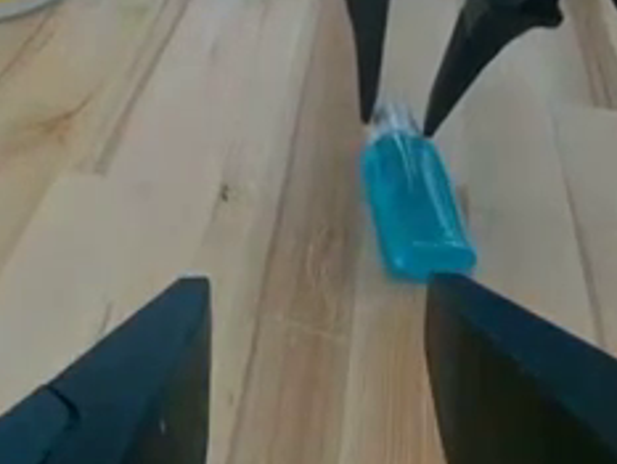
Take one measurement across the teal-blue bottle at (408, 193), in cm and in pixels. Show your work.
Physical span ~ 3.3 cm
Edges: (371, 207), (448, 180)
Apparent span = sqrt((448 - 371)**2 + (207 - 180)**2) = 82 px
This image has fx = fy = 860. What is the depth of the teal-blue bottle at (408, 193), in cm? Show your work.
Depth = focal length * physical span / apparent span = 860 * 3.3 / 82 = 34.6 cm
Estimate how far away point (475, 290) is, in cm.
10.1
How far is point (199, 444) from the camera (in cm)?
9.4
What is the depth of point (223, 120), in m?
0.41
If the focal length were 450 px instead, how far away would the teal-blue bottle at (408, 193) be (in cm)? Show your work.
Depth = focal length * physical span / apparent span = 450 * 3.3 / 82 = 18.1 cm
